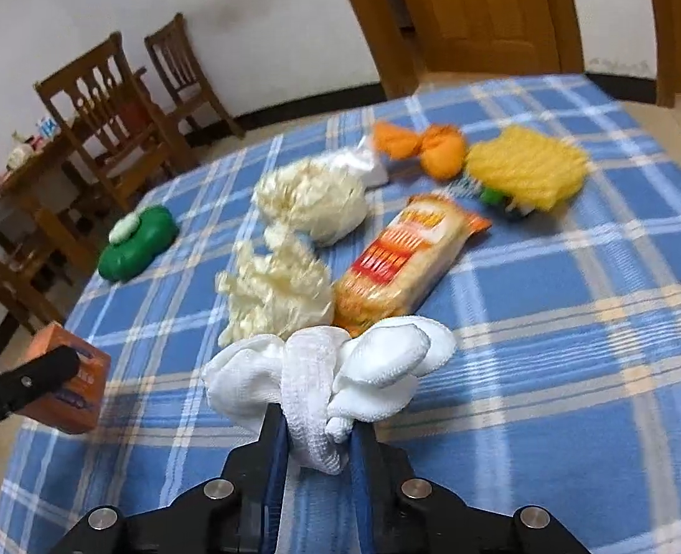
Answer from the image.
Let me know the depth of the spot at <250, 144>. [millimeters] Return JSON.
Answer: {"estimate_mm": 2123}
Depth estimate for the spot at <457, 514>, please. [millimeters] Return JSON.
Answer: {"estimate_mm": 65}
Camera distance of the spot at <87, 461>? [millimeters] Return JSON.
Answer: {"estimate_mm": 191}
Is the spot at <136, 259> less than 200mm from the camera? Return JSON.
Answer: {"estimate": false}
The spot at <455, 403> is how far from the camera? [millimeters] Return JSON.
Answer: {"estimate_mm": 145}
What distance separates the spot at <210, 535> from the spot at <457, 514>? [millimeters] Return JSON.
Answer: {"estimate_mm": 50}
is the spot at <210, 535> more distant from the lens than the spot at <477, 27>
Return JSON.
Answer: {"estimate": false}
